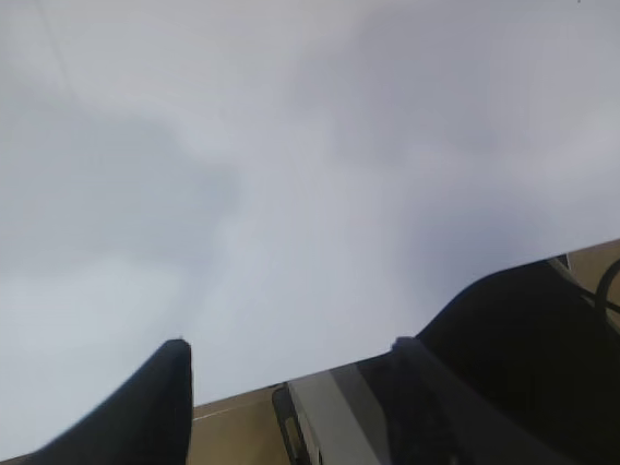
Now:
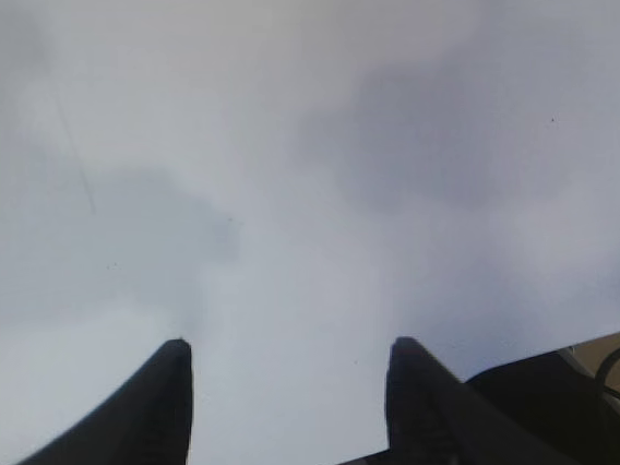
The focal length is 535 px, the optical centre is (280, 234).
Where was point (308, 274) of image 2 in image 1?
[305, 180]
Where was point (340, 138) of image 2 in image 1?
[341, 29]
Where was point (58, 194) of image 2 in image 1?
[35, 90]
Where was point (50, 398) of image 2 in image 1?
[41, 305]
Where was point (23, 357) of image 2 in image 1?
[10, 263]
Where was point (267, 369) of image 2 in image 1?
[263, 277]
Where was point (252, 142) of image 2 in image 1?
[245, 33]
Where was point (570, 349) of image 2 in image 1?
[573, 259]
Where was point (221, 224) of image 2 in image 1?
[212, 125]
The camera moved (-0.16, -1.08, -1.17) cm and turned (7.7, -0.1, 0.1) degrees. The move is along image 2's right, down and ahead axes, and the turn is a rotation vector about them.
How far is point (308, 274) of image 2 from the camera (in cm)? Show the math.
Match in image 1: (305, 180)
Lens distortion: small
Without the rotation = (305, 180) rotated by (-7.7, 0.1, -0.1) degrees = (306, 252)
Disparity in y = 252 - 274 = -22 px
Pixels from centre = 252 - 234 = 18 px
Depth = (focal length * move down - pixels from centre * move ahead) / disparity = (535 * (-1.08) - 18 * (-1.17)) / (-22) = (-577.8 - (-21.06)) / (-22) = -556.74 / (-22) = 25.3 cm
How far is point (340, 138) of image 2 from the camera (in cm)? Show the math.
Match in image 1: (341, 29)
Lens distortion: small
Without the rotation = (341, 29) rotated by (-7.7, 0.1, -0.1) degrees = (339, 108)
Disparity in y = 108 - 138 = -30 px
Pixels from centre = 108 - 234 = -126 px
Depth = (focal length * move down - pixels from centre * move ahead) / disparity = (535 * (-1.08) - (-126) * (-1.17)) / (-30) = (-577.8 - 147.42) / (-30) = -725.22 / (-30) = 24.2 cm
